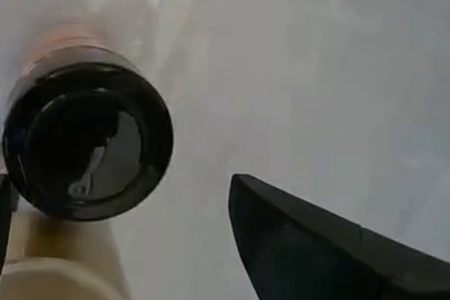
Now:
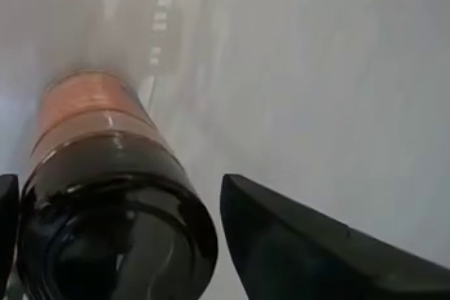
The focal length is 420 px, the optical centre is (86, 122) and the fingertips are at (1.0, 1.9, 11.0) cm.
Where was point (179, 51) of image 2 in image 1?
[158, 46]
